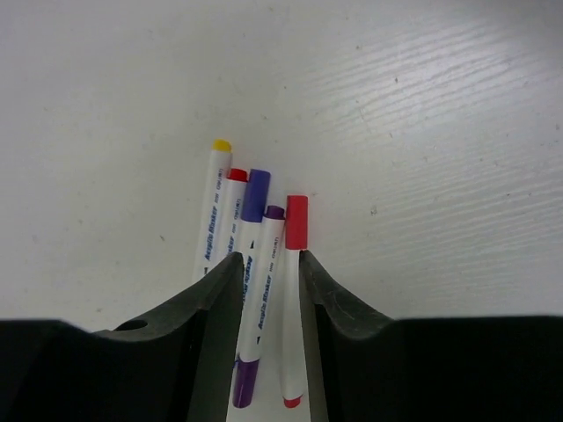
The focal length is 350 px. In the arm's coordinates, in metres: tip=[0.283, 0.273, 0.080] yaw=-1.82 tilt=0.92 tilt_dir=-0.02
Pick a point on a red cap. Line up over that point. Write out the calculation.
Red cap: at (297, 202)
Where the gripper would land: (299, 248)
Gap right in the picture ≈ -0.001 m
Gap up in the picture ≈ 0.027 m
Picture right, in the arm's axes = (cos(yaw), sin(yaw)) = (cos(-1.82), sin(-1.82)) = (-0.247, -0.969)
Picture up, in the arm's axes = (-sin(yaw), cos(yaw)) = (0.969, -0.247)
Move = gap right · picture right + gap up · picture up = -0.001 · (-0.247, -0.969) + 0.027 · (0.969, -0.247) = (0.026, -0.006) m
Target = tip + move = (0.283, 0.273) + (0.026, -0.006) = (0.309, 0.267) m
Distance to move = √(0.026² + (-0.006)²) = 0.027 m
Lined up already (within 0.02 m)? 0.027 ≥ 0.02, so no
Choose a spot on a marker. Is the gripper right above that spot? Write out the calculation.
Marker: at (255, 312)
Where the gripper would land: (299, 248)
Gap right in the picture ≈ -0.027 m
Gap up in the picture ≈ -0.038 m
Picture right, in the arm's axes = (cos(yaw), sin(yaw)) = (cos(-1.82), sin(-1.82)) = (-0.247, -0.969)
Picture up, in the arm's axes = (-sin(yaw), cos(yaw)) = (0.969, -0.247)
Move = gap right · picture right + gap up · picture up = -0.027 · (-0.247, -0.969) + (-0.038) · (0.969, -0.247) = (-0.030, 0.036) m
Target = tip + move = (0.283, 0.273) + (-0.030, 0.036) = (0.253, 0.309) m
Distance to move = √((-0.030)² + 0.036²) = 0.047 m
Lined up (within 0.02 m)? 0.047 ≥ 0.02, so no
